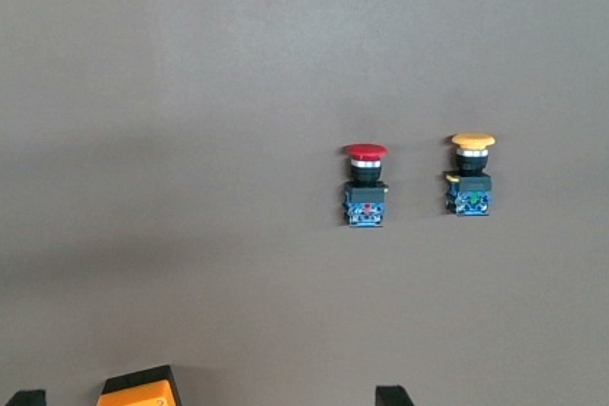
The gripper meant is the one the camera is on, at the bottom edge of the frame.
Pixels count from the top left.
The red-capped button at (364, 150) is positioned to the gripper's right.
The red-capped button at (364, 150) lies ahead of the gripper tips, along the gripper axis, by 37.1 cm.
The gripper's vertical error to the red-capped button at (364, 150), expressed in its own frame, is 5.9 cm up.
